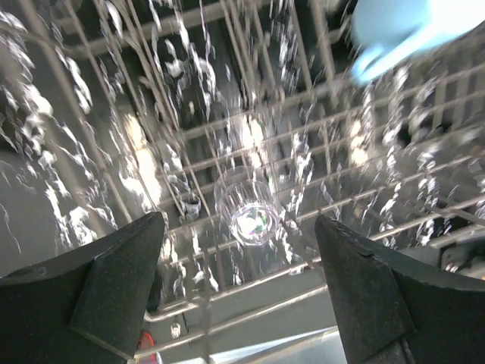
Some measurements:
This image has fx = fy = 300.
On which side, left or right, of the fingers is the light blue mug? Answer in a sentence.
Pretty sure it's right.
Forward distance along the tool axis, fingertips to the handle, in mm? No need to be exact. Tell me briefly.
Around 187 millimeters forward.
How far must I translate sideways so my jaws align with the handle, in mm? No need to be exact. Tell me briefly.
Looks like 127 millimeters right.
